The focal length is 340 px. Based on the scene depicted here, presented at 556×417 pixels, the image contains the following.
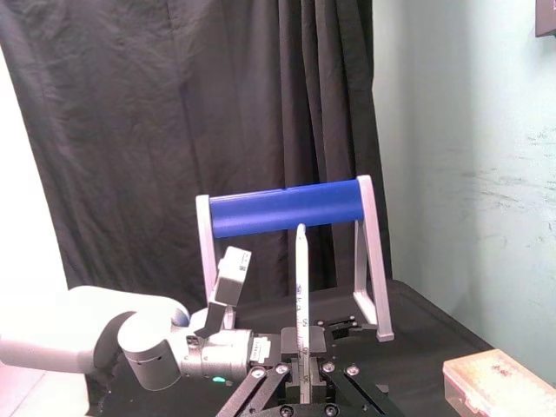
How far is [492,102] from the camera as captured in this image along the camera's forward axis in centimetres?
79.5

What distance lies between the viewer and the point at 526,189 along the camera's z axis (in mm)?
740

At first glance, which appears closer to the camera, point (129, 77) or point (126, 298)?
point (126, 298)

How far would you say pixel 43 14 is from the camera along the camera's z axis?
1.269m

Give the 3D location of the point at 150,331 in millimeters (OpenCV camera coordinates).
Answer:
(-147, 133, 384)

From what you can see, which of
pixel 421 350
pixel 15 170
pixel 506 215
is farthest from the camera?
pixel 15 170

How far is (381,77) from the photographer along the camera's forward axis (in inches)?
50.18

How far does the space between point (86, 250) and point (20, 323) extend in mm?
1124

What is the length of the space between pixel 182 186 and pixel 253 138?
0.326 metres

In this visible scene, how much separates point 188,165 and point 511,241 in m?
1.029

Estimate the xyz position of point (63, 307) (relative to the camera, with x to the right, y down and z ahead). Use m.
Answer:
(-0.265, 0.114, 0.412)

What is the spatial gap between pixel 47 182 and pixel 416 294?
1.404 meters

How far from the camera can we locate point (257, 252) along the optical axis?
121.8 cm

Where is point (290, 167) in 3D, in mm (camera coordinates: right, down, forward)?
(29, -146, 1073)

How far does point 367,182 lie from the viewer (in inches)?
22.88

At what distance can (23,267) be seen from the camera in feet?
4.497

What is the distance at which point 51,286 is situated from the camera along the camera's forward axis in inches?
55.25

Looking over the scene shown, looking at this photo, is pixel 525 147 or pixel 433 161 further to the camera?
pixel 433 161

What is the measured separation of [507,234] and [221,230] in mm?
686

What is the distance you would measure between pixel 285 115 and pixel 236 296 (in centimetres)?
83.6

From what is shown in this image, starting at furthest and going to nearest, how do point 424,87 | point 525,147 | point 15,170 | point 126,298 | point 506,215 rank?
1. point 15,170
2. point 424,87
3. point 506,215
4. point 525,147
5. point 126,298

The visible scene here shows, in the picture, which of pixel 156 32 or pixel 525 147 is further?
pixel 156 32

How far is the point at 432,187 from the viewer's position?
108.2 centimetres
